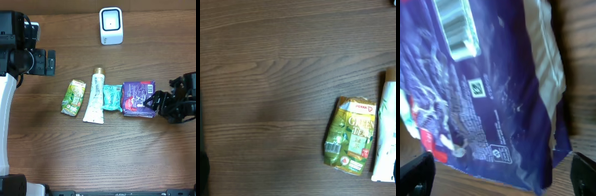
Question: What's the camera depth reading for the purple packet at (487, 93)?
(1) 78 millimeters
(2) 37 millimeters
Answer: 1

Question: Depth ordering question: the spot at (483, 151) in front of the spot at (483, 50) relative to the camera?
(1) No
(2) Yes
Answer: 1

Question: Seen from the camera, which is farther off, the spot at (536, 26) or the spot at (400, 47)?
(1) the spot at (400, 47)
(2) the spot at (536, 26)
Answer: 1

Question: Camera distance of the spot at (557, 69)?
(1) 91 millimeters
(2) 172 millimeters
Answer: 1

